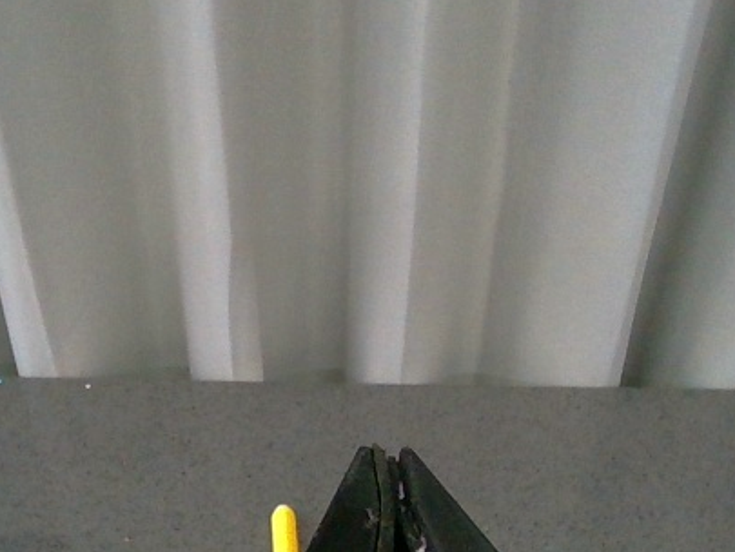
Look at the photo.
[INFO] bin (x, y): No bin in this image.
[INFO] viewer distance to the spot at pixel [345, 543]: 76 mm.
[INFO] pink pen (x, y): Pink pen not found.
[INFO] yellow marker (x, y): [285, 549]
